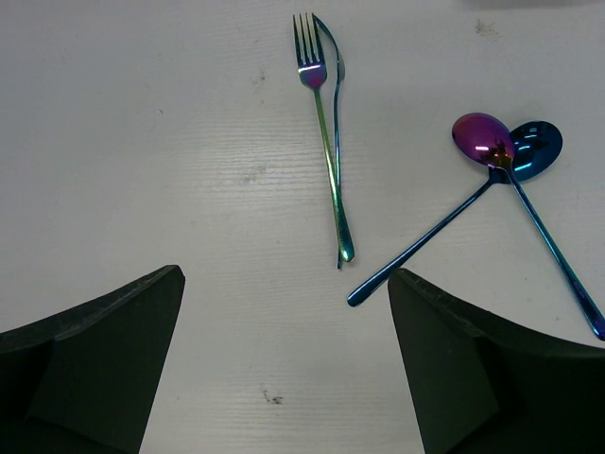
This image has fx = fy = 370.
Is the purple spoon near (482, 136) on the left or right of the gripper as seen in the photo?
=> right
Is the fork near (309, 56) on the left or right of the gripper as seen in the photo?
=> right
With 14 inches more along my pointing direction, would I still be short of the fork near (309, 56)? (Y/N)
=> N
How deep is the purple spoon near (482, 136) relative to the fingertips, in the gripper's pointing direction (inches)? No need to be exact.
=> 6 inches
